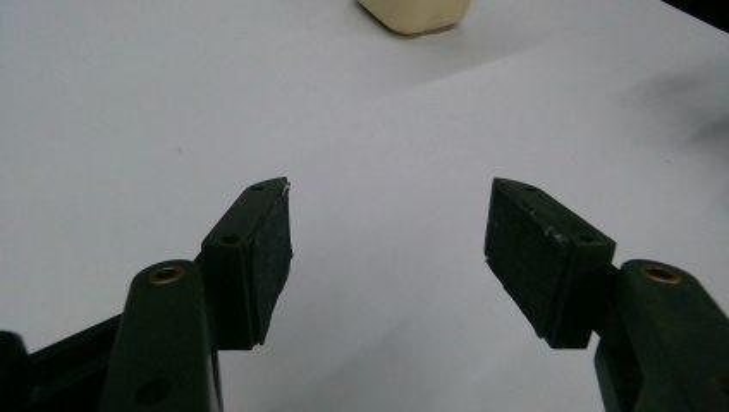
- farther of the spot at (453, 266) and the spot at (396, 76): the spot at (396, 76)
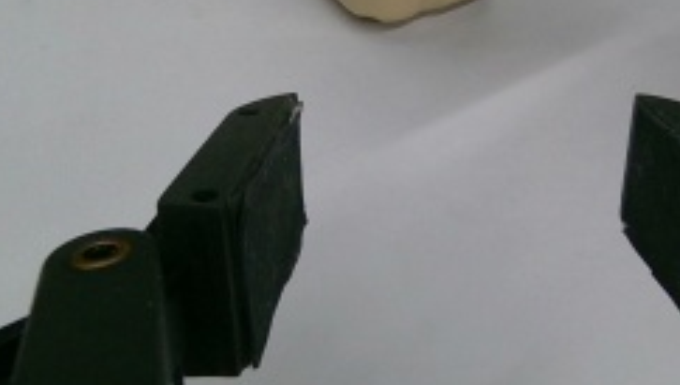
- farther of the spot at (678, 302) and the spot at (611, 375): the spot at (611, 375)
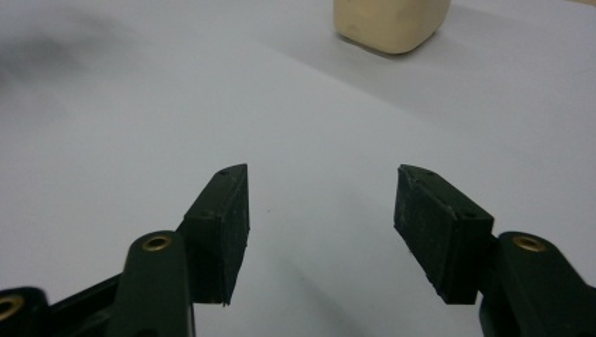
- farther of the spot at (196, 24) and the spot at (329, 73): the spot at (196, 24)
